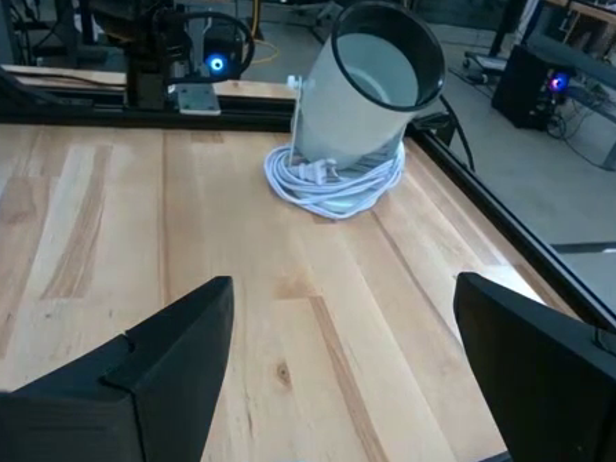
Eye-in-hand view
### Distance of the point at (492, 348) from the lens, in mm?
Around 90 mm

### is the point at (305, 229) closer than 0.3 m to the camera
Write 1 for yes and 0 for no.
0

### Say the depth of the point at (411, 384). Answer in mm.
Around 316 mm

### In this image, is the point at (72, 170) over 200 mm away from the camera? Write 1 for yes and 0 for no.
1

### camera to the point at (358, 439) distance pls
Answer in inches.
Around 10.9 in

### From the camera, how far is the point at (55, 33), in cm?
Around 254.3 cm

